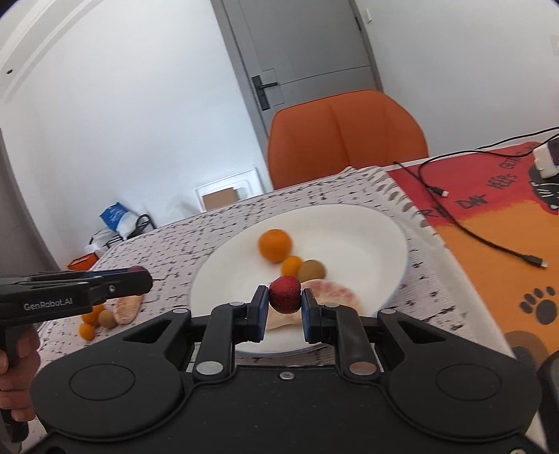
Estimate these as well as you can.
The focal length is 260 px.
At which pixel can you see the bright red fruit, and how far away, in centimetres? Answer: (284, 294), 12.6 centimeters
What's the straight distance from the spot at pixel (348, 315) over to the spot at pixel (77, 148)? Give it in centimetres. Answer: Around 242.6 centimeters
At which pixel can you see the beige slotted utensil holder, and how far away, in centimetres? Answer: Not in this picture
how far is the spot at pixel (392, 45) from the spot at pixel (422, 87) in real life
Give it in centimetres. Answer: Around 33.3 centimeters
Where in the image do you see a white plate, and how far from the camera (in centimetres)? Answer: (367, 223), 26.1 centimeters
